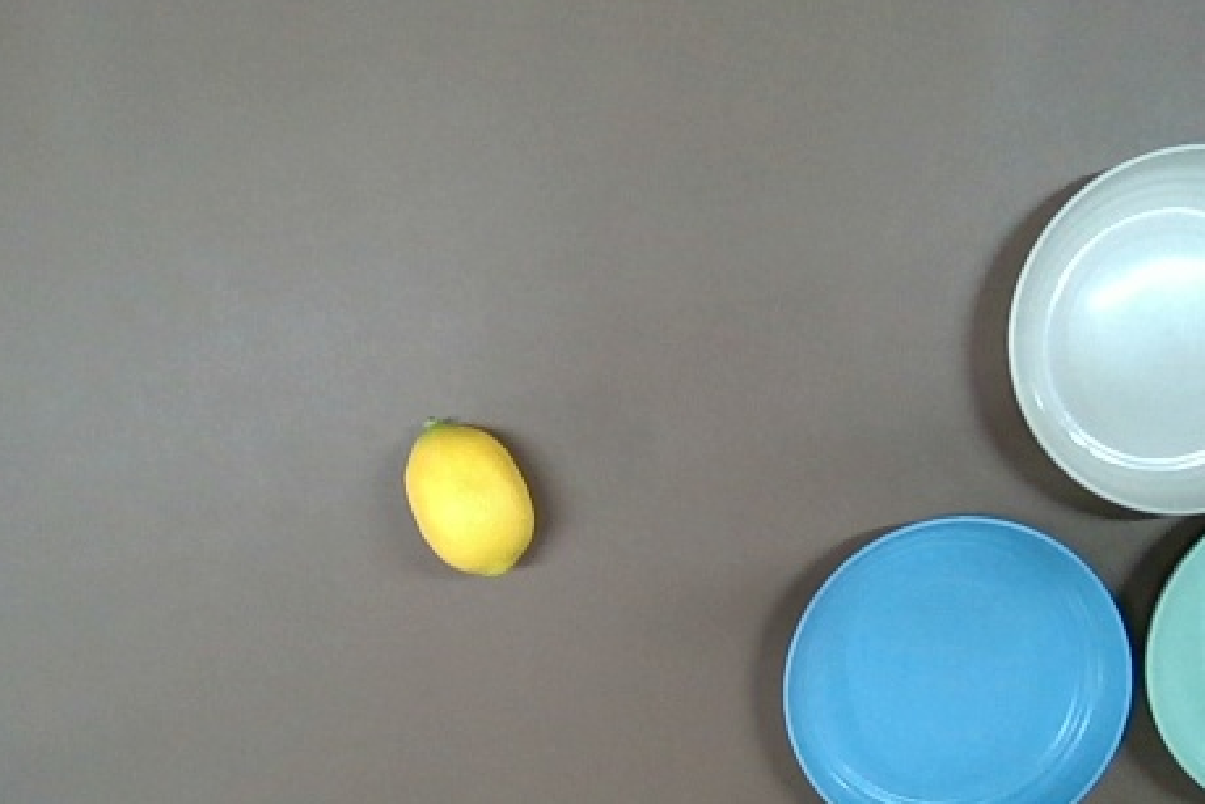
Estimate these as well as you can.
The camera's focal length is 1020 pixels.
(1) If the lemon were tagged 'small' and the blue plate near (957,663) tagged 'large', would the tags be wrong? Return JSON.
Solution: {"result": "no"}
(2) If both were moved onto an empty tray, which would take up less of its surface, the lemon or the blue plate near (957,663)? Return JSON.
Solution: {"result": "the lemon"}
